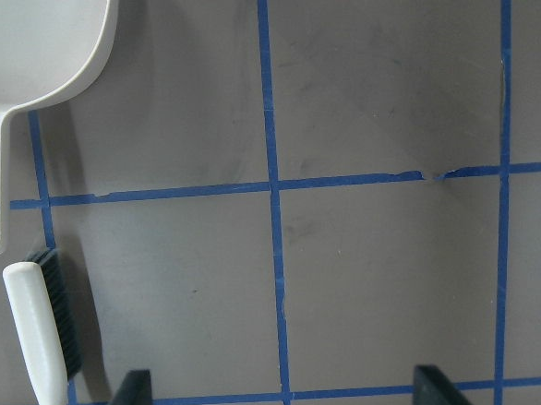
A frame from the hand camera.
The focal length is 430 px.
end effector tip to the white dustpan near x=26, y=54 distance: 42.5cm
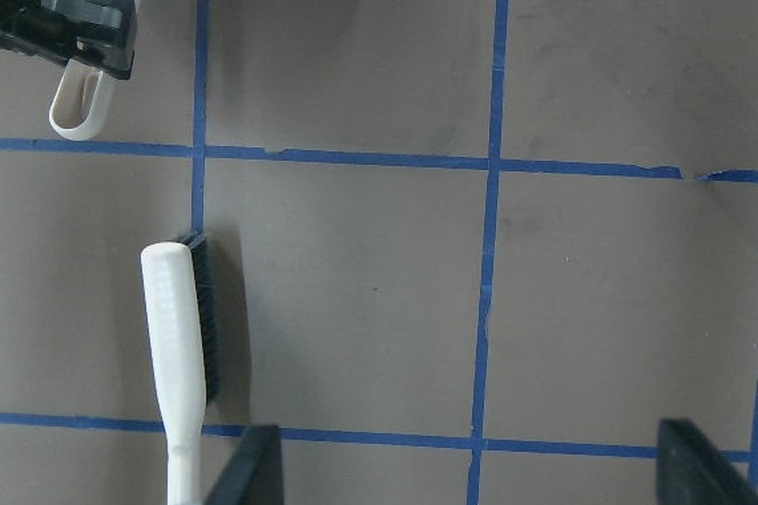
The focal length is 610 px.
end effector tip to the white brush near x=168, y=265 distance: 36.2cm
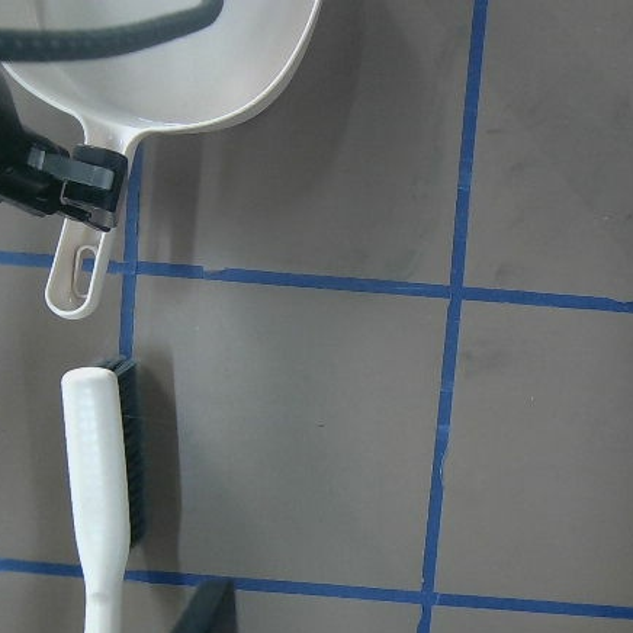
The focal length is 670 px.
end effector tip to the brush near x=99, y=395 distance: 36.2cm
